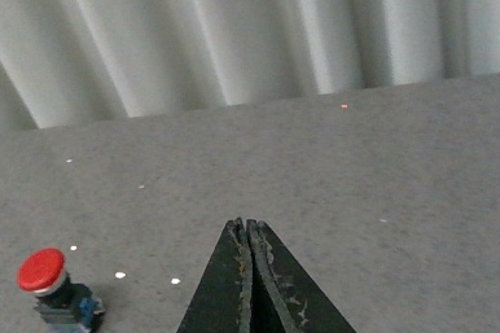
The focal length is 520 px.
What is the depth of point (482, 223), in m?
0.37
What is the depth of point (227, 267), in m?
0.08
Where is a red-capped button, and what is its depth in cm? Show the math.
Position in the image: (43, 266)
Opposite edges: (22, 289), (60, 250)
Apparent span = sqrt((60 - 22)**2 + (289 - 250)**2) = 54 px
True span ~ 3.7 cm
Depth = focal length * true span / apparent span = 520 * 3.7 / 54 = 35.6 cm
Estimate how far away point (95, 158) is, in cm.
61.3
